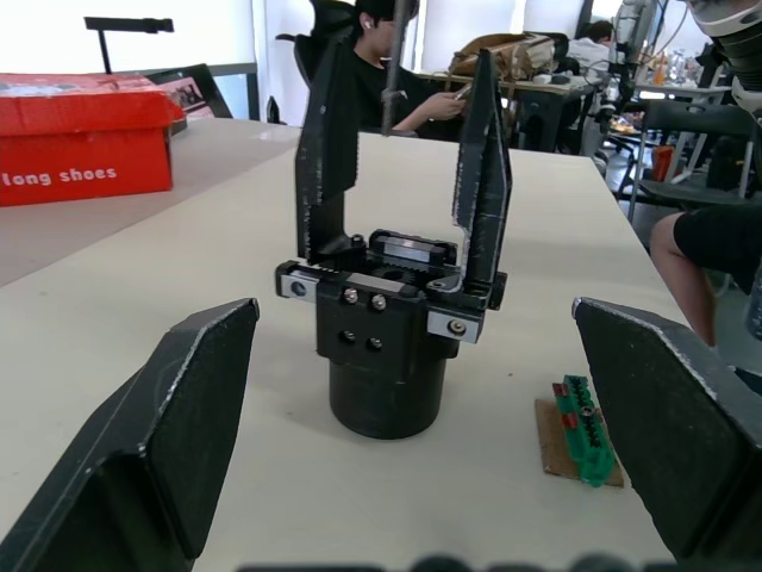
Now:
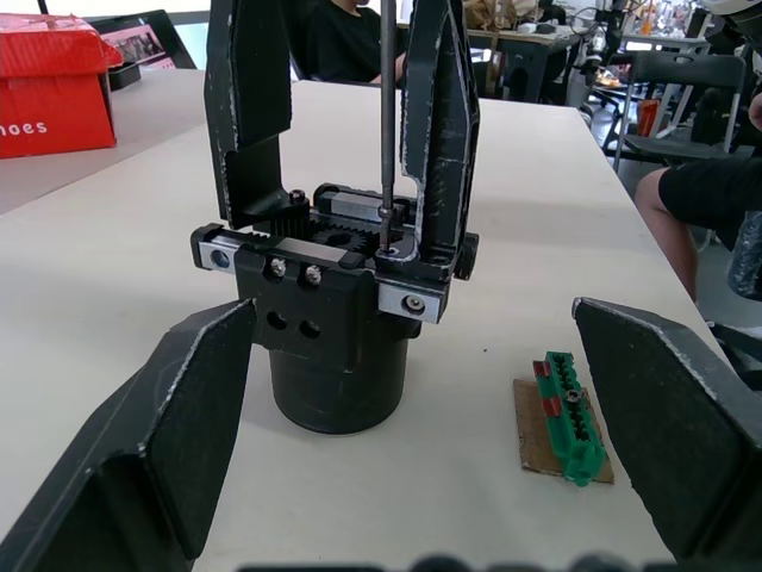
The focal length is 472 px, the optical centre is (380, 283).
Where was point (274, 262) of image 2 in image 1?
[347, 292]
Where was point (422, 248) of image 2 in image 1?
[464, 282]
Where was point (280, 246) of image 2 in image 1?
[350, 279]
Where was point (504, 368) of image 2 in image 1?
[527, 390]
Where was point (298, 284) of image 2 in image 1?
[366, 309]
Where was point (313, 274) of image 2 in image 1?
[379, 301]
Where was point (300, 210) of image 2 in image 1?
[359, 251]
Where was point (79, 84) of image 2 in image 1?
[145, 136]
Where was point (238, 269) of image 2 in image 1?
[319, 297]
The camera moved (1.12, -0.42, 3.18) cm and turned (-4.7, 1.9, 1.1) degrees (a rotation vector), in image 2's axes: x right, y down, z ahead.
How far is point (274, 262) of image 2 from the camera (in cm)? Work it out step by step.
Same point in image 1: (347, 292)
Lens distortion: small
Corrected for the turn = (347, 292) rotated by (4.7, -1.9, -1.1) degrees = (331, 254)
Shift in x = 331 − 274 = 57 px
Pixels from centre = 331 − 380 = -49 px
Depth = (focal length × move right − pixels from centre × move ahead) ÷ shift = (472 × 1.12 − (-49) × 3.18) ÷ 57 = (528.64 − (-155.82)) ÷ 57 = 684.46 ÷ 57 = 12.0 cm
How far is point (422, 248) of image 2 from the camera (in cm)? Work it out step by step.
Same point in image 1: (464, 282)
Lens distortion: small
Corrected for the turn = (464, 282) rotated by (4.7, -1.9, -1.1) degrees = (448, 242)
Shift in x = 448 − 422 = 26 px
Pixels from centre = 448 − 380 = 68 px
Depth = (focal length × move right − pixels from centre × move ahead) ÷ shift = (472 × 1.12 − 68 × 3.18) ÷ 26 = (528.64 − 216.24) ÷ 26 = 312.4 ÷ 26 = 12.0 cm
